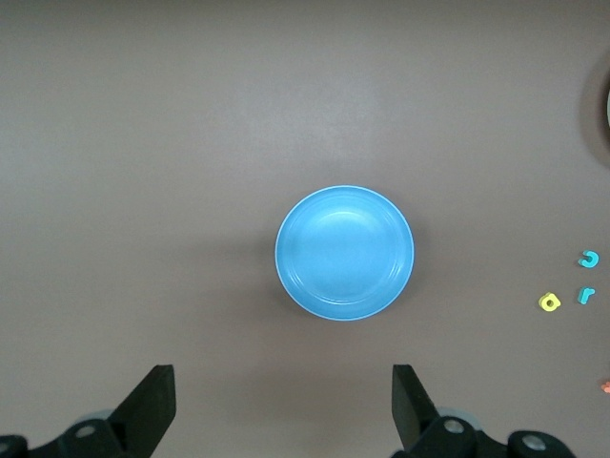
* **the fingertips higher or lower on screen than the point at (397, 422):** Higher
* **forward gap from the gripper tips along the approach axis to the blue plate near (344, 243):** 15 in
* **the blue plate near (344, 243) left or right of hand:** Right
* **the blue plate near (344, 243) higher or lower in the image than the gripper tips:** Higher
